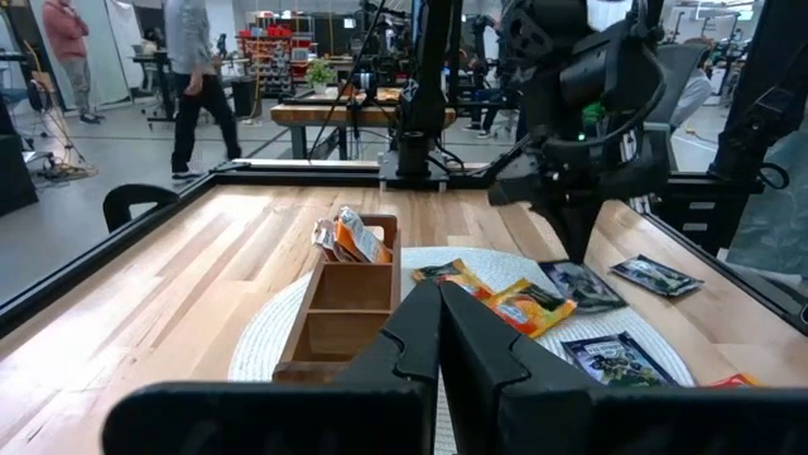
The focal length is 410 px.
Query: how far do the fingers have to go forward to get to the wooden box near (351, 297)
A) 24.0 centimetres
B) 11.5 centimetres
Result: A
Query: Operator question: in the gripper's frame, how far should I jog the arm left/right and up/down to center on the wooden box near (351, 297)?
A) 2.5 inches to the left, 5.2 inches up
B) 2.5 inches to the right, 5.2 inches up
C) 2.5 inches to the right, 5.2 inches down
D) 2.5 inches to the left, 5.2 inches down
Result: D
